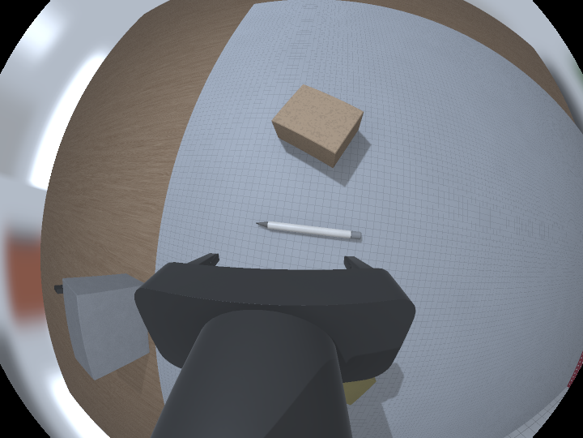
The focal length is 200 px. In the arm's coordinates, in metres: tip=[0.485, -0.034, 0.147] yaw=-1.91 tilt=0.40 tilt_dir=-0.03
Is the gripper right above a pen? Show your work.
Pen: at (312, 229)
Going straight down, the gripper lands at: (292, 254)
Offset right in the picture ~ 0.022 m
Offset up in the picture ~ 0.028 m
Picture right, in the arm's axes = (cos(yaw), sin(yaw)) = (cos(-1.91), sin(-1.91)) = (-0.333, -0.943)
Picture up, in the arm's axes = (-sin(yaw), cos(yaw)) = (0.943, -0.333)
Move = offset right * picture right + offset up * picture up = 0.022 * (-0.333, -0.943) + 0.028 * (0.943, -0.333) = (0.019, -0.030) m
Target = tip + move = (0.485, -0.034) + (0.019, -0.030) = (0.504, -0.064) m
Length of the move = sqrt(0.019**2 + (-0.030)**2) = 0.036 m
Lined up (within 0.02 m)? 0.036 >= 0.02, so no
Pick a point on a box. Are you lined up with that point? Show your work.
Box: at (317, 124)
Going straight down, the gripper lands at: (292, 254)
Offset right in the picture ~ 0.031 m
Offset up in the picture ~ 0.135 m
Picture right, in the arm's axes = (cos(yaw), sin(yaw)) = (cos(-1.91), sin(-1.91)) = (-0.333, -0.943)
Picture up, in the arm's axes = (-sin(yaw), cos(yaw)) = (0.943, -0.333)
Move = offset right * picture right + offset up * picture up = 0.031 * (-0.333, -0.943) + 0.135 * (0.943, -0.333) = (0.117, -0.074) m
Target = tip + move = (0.485, -0.034) + (0.117, -0.074) = (0.602, -0.108) m
Length of the move = sqrt(0.117**2 + (-0.074)**2) = 0.138 m
Lined up (within 0.02 m)? 0.138 >= 0.02, so no
